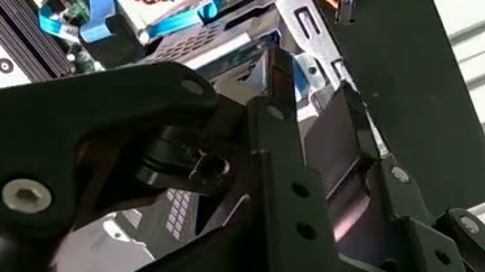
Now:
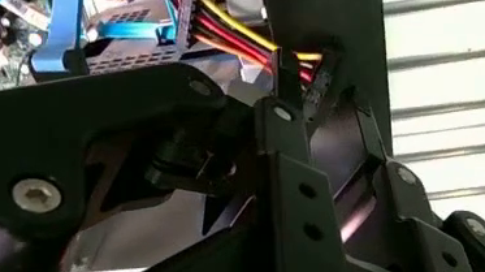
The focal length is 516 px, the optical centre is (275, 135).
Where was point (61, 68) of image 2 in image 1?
[107, 33]
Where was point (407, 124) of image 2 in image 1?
[475, 43]
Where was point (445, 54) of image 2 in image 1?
out of view
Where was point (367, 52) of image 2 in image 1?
out of view
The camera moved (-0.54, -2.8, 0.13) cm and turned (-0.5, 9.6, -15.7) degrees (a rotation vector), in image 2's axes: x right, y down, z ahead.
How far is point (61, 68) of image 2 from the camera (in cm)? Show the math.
In image 1: (107, 33)
Lens distortion: small
Without the rotation = (107, 33) rotated by (0.5, -9.6, 15.7) degrees = (44, -36)
Parallax in y = -36 - 68 = -104 px
Pixels from centre = -36 - 135 = -171 px
Depth = (focal length · move down - pixels from centre · move ahead) / parallax = (516 · (-2.8) - (-171) · 0.13) / (-104) = (-1444.8 - (-22.23)) / (-104) = -1422.57 / (-104) = 13.7 cm
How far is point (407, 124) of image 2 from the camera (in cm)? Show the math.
In image 1: (475, 43)
Lens distortion: small
Without the rotation = (475, 43) rotated by (0.5, -9.6, 15.7) degrees = (399, 87)
Parallax in y = 87 - 124 = -37 px
Pixels from centre = 87 - 135 = -48 px
Depth = (focal length · move down - pixels from centre · move ahead) / parallax = (516 · (-2.8) - (-48) · 0.13) / (-37) = (-1444.8 - (-6.24)) / (-37) = -1438.56 / (-37) = 38.9 cm
